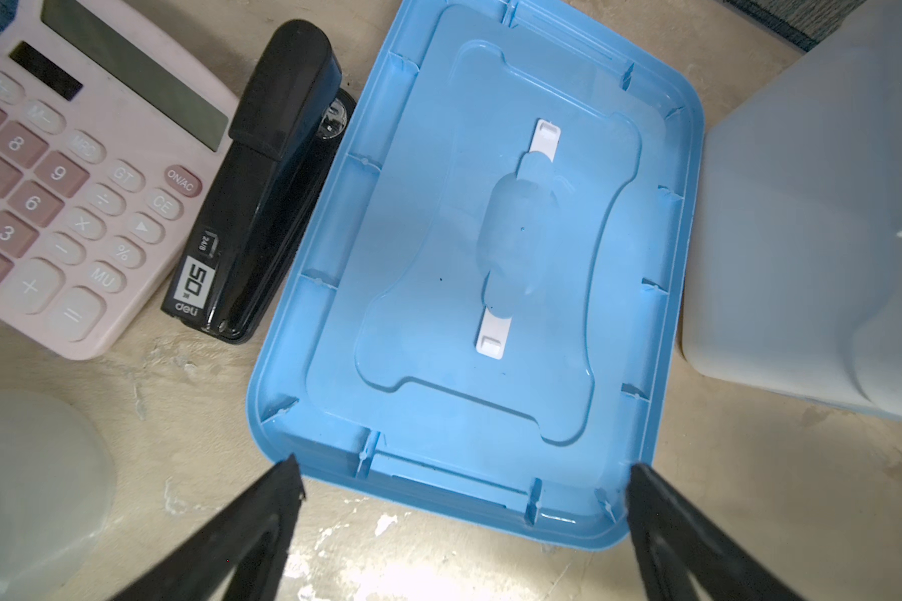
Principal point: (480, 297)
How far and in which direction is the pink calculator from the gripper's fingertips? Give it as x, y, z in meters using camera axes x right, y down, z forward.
[-0.185, -0.100, 0.069]
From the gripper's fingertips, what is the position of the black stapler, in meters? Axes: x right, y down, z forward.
[-0.093, -0.098, 0.064]
